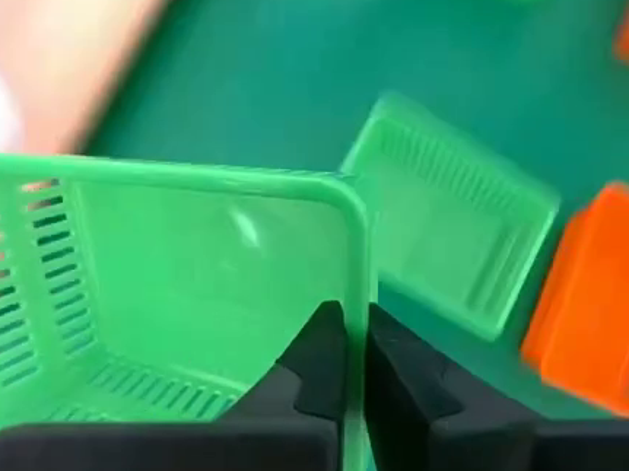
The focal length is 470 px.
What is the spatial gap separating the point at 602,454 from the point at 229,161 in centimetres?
36.7

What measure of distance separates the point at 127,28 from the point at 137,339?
267mm

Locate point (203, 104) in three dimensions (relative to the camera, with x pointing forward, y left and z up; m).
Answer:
(0.388, 0.091, 0.107)

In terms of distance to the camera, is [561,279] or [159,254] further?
[561,279]

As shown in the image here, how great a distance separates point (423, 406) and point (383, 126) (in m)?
0.347

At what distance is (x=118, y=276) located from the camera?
172 millimetres

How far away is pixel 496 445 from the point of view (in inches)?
1.67

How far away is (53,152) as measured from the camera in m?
0.323

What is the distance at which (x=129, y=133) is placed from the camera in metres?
0.376

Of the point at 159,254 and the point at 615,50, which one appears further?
the point at 615,50

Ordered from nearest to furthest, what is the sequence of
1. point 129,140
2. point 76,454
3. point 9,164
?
point 76,454 → point 9,164 → point 129,140

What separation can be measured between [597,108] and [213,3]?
1.172 ft

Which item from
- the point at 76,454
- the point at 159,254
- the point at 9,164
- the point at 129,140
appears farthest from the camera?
the point at 129,140

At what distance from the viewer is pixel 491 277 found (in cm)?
39.8

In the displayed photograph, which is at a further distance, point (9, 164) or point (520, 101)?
point (520, 101)

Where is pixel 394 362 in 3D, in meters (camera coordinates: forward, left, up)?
(0.075, -0.013, -0.020)

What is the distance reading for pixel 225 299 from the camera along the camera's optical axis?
0.542ft

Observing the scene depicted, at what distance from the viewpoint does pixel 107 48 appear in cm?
34.7

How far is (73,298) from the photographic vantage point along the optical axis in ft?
0.565

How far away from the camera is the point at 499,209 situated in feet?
1.334

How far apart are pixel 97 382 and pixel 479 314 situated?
1.009ft

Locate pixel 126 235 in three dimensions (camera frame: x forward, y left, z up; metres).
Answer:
(0.165, 0.066, 0.000)

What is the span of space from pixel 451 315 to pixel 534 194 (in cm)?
12.1
